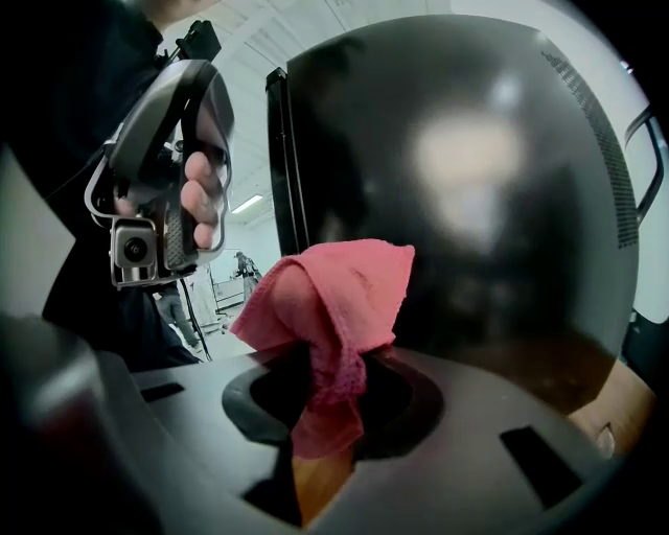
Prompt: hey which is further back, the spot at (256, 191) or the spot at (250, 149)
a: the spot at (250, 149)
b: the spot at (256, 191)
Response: b

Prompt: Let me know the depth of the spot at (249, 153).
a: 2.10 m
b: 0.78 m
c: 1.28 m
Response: a

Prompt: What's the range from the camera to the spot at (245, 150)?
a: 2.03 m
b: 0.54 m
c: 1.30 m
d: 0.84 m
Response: a

